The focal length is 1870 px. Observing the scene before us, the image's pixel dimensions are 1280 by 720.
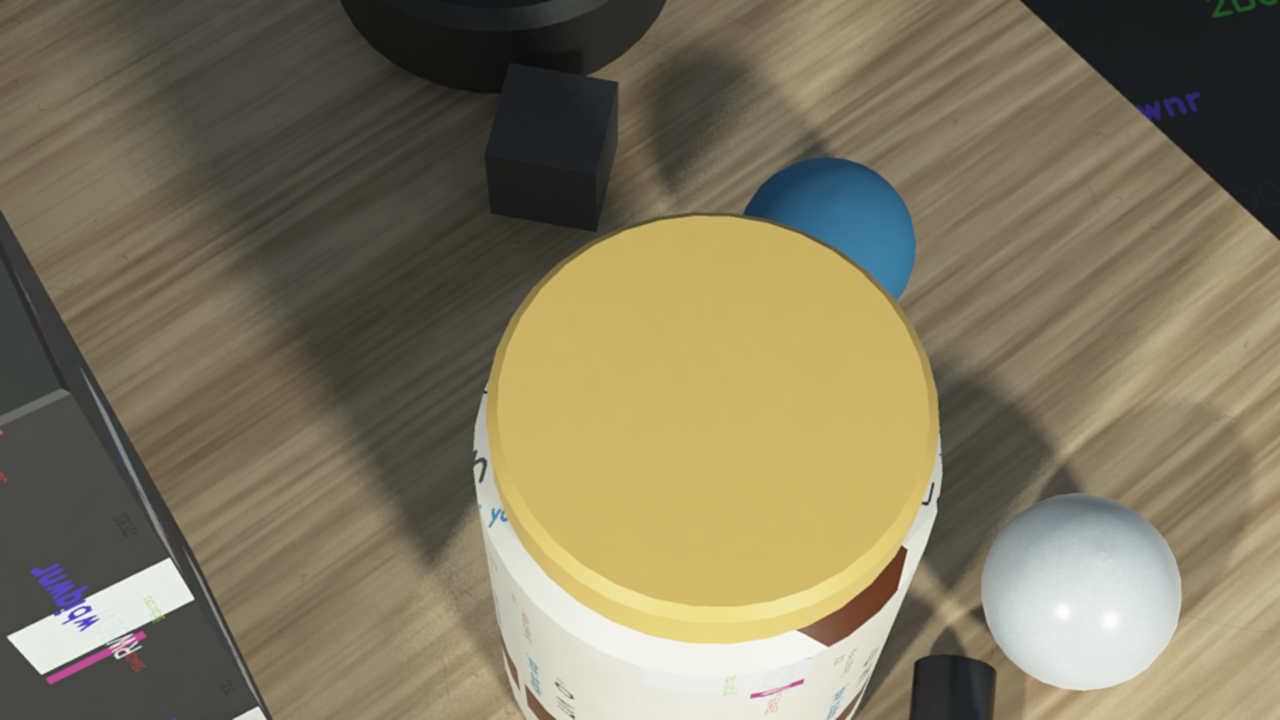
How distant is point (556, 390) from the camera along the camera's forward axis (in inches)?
12.47

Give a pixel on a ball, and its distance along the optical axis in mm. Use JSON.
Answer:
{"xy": [1081, 591], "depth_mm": 389}

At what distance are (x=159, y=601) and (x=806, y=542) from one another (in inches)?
4.14

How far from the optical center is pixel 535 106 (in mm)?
458

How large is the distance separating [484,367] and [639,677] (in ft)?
0.49

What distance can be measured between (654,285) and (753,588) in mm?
58

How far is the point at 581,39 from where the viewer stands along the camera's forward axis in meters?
0.47

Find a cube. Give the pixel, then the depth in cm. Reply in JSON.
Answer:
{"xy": [552, 147], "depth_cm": 45.3}

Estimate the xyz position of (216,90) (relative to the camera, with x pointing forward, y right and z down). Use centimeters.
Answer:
(49.2, -11.1, -7.1)

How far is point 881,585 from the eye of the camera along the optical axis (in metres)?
0.32

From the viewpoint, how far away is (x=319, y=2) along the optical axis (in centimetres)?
50.5

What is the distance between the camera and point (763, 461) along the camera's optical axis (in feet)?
1.02

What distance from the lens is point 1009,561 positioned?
400mm

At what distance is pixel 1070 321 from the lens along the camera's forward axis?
46.5 centimetres

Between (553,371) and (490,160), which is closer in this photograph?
(553,371)

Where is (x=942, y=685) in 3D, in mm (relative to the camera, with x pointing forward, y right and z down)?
(404, 65, 70)

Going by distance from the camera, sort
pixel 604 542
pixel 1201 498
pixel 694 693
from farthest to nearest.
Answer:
pixel 1201 498 > pixel 694 693 > pixel 604 542

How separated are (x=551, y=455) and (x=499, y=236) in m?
0.17

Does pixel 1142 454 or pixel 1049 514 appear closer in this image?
pixel 1049 514
